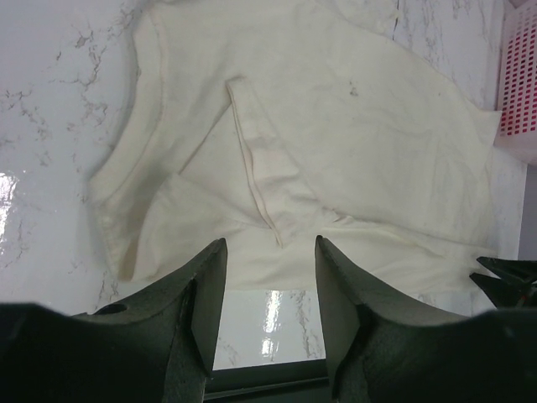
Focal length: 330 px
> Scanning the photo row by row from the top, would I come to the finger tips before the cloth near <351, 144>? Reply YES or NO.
NO
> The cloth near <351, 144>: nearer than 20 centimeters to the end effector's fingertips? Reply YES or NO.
NO
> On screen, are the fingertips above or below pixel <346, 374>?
above
